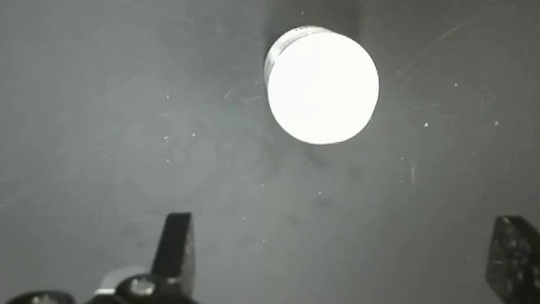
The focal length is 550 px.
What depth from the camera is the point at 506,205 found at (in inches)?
15.24

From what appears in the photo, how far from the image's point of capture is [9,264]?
1.256 ft

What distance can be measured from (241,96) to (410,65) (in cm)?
10.9

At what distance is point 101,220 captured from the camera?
1.235ft

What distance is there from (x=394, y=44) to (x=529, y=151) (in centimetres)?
11.8

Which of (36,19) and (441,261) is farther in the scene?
(441,261)

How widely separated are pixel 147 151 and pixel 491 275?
0.252 m

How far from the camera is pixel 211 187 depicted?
0.374 meters

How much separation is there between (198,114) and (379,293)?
18.5cm

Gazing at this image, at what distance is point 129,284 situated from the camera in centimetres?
11.2

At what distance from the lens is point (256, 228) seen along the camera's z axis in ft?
1.259

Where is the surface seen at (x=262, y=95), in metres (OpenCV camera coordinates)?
(-0.005, -0.036, 0.357)

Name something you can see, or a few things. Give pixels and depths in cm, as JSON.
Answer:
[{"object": "bottle", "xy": [323, 89], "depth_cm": 27.5}]

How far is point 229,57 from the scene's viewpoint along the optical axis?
34.9cm

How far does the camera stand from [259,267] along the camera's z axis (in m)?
0.392

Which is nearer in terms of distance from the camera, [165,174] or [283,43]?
[283,43]

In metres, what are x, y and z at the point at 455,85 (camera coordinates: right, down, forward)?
(0.118, -0.042, 0.361)

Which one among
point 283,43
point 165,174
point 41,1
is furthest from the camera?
point 165,174
